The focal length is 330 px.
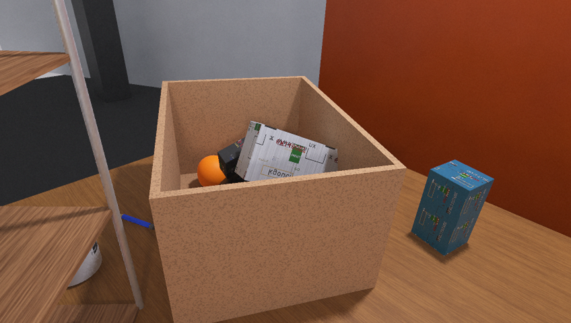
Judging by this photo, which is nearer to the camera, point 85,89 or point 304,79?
point 85,89

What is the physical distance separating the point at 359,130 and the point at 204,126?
36.6cm

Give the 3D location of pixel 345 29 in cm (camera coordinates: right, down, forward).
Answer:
(19.4, -43.1, 108.8)

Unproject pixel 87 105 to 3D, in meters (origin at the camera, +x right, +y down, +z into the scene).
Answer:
(-0.190, -0.053, 0.321)

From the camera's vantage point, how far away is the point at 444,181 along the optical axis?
55.2 cm

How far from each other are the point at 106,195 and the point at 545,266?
0.697 metres

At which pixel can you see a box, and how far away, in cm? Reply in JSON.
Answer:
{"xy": [281, 155], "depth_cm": 54.5}

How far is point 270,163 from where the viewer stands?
54.0 cm

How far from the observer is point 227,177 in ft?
2.118

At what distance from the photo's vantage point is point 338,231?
0.438 meters

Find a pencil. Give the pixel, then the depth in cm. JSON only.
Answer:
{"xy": [138, 221], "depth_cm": 61.9}

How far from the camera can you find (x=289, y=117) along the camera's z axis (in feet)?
2.539

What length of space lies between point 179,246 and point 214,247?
4.0 centimetres

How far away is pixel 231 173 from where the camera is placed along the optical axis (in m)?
0.643

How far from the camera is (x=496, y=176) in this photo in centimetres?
91.2

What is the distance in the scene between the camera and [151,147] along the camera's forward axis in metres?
2.739

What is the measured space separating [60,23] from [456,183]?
0.549 metres

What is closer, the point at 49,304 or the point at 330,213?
the point at 49,304

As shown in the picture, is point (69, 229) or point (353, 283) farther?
point (353, 283)
